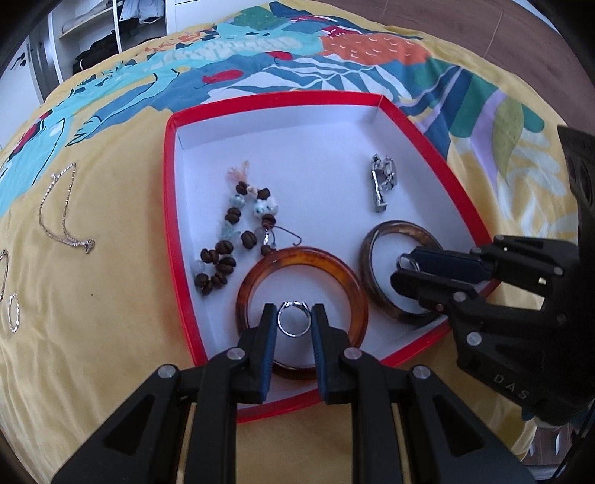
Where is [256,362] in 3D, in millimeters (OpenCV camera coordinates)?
(-14, 40, 76)

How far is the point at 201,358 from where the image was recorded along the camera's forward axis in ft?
0.290

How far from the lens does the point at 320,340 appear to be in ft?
0.289

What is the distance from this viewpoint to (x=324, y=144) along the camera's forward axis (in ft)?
0.625

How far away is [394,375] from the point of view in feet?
0.225

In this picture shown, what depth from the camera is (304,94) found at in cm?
16.5

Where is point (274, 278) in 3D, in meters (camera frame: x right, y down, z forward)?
(-0.012, 0.015, 0.132)

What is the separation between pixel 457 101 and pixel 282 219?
368mm

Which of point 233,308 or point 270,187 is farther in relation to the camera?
point 270,187

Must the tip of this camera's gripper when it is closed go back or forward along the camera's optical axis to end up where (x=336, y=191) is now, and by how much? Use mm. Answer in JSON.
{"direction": "forward", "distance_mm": 37}

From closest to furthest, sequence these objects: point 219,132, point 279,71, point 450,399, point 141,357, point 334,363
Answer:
point 450,399 < point 334,363 < point 141,357 < point 219,132 < point 279,71

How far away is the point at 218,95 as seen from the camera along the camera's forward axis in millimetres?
206

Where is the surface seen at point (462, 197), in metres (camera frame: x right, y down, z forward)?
(0.135, -0.043, 0.144)

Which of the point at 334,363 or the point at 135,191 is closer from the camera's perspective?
the point at 334,363

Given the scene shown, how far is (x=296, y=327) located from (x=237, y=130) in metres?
0.163

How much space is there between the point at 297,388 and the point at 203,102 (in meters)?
0.273

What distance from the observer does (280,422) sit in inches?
3.72

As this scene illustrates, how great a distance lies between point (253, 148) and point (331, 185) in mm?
73

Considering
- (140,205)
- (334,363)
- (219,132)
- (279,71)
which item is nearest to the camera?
(334,363)

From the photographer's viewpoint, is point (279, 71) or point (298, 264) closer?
point (298, 264)

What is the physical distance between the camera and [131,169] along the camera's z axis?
155mm

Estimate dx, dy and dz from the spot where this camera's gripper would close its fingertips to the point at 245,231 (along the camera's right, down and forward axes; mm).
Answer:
(-30, -47, 7)

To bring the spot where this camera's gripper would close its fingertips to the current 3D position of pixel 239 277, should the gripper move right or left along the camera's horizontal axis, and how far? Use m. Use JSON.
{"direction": "left", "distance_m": 0.031}

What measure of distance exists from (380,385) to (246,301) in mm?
81

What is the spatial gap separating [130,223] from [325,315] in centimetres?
14.5

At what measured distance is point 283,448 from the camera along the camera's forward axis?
87 millimetres

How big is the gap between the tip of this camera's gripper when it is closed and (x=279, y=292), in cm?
1.5
